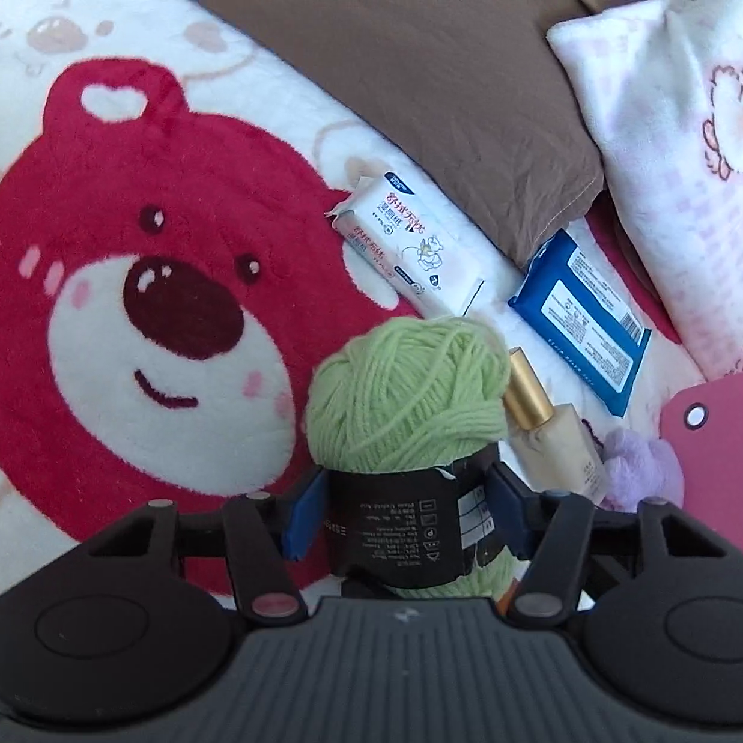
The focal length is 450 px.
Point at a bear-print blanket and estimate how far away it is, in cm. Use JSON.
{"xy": [100, 361], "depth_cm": 14.2}
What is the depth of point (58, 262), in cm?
13.6
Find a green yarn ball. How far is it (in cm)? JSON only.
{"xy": [405, 396], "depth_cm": 14.1}
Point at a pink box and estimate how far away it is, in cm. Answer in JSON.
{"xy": [724, 456], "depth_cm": 28.3}
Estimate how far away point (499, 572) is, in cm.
14.8
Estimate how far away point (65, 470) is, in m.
0.12
